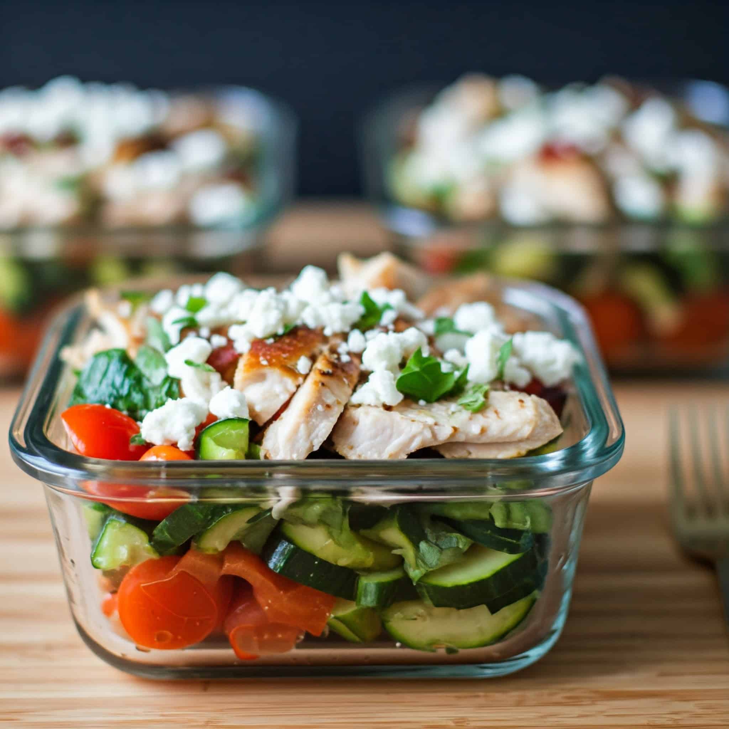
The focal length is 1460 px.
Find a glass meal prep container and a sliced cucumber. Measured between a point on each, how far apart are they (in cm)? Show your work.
Glass meal prep container: pixel (325, 491), depth: about 34.9 cm
Sliced cucumber: pixel (452, 623), depth: about 37.0 cm
Gap in the image plane: about 4.7 cm
Depth gap = 37.0 - 34.9 = 2.1 cm
Distance = sqrt(gap in the image plane^2 + depth gap^2) = sqrt(4.7^2 + 2.1^2) = 5.1 cm
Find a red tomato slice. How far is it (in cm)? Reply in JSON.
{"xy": [280, 592], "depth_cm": 36.1}
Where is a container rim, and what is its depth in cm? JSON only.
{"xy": [333, 472], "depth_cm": 34.6}
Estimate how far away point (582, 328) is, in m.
0.444
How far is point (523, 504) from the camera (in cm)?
35.8
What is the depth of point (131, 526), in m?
0.355
